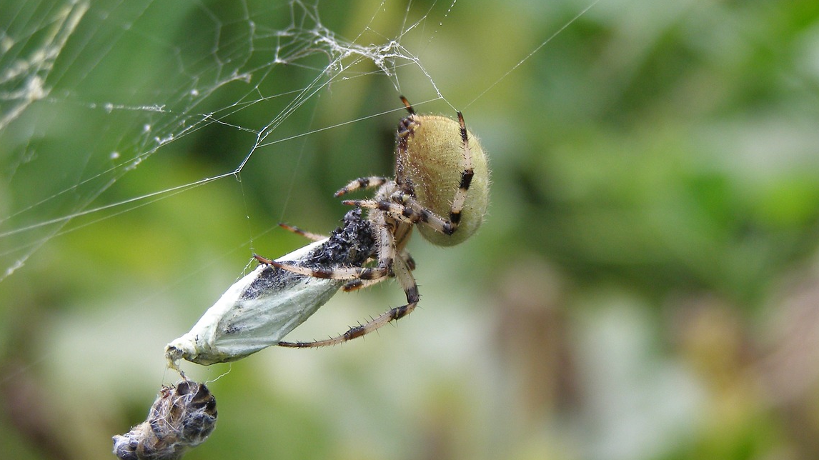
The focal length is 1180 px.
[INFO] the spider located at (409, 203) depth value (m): 0.105
